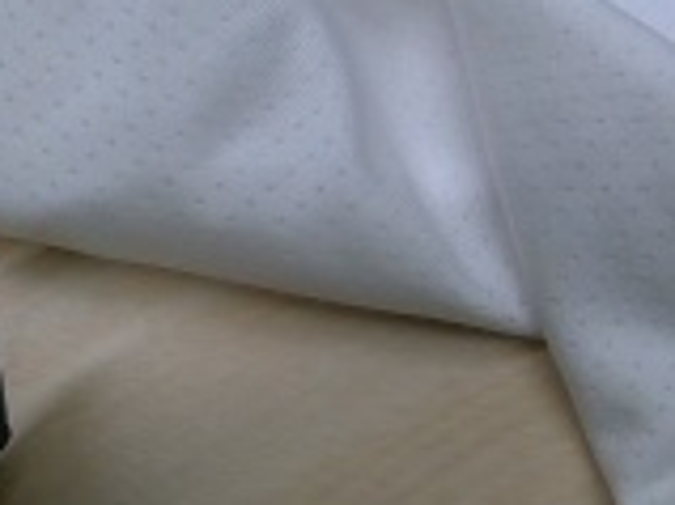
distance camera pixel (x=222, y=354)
Looks like 0.106 metres.
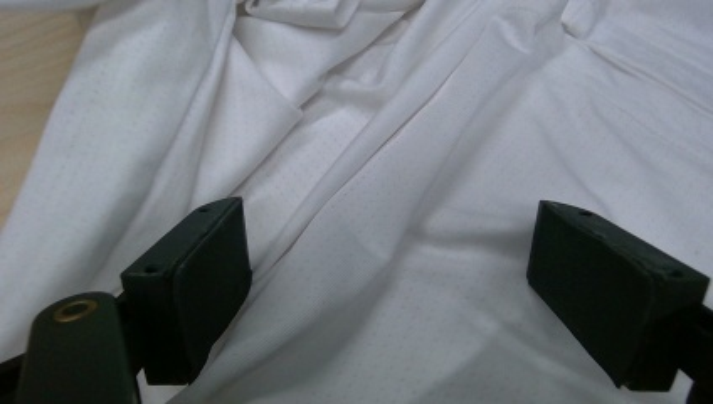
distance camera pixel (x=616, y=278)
Looks like 0.072 metres.
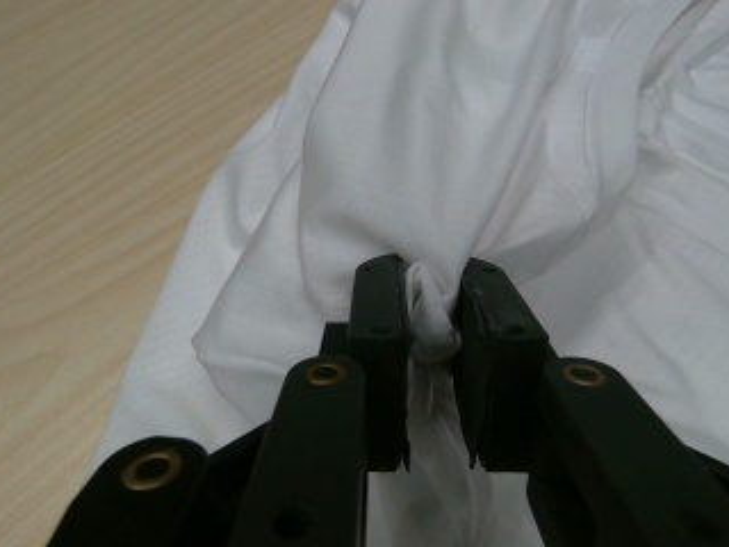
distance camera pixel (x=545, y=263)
Looks like 0.130 metres.
